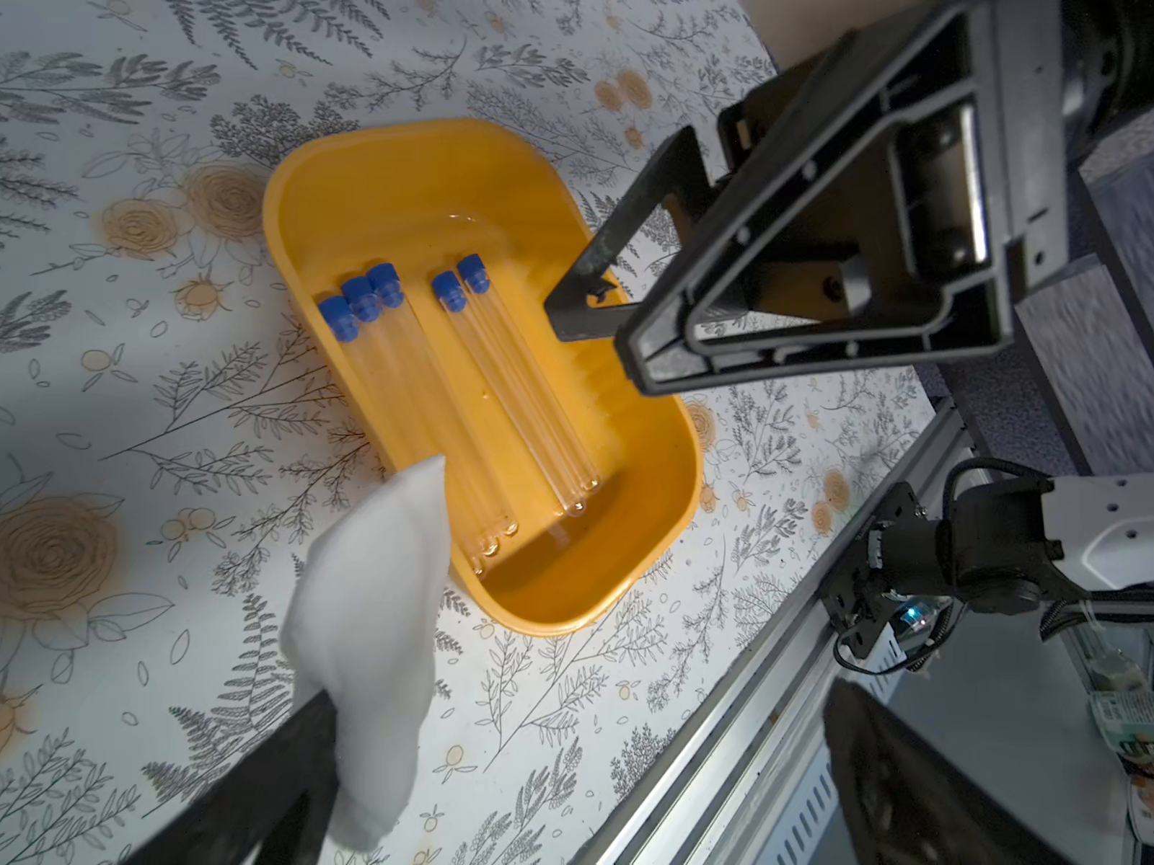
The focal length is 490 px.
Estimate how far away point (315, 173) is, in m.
0.220
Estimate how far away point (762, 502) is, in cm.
40.9
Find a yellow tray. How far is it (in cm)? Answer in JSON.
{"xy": [409, 188], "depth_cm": 27.3}
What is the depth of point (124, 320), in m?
0.218
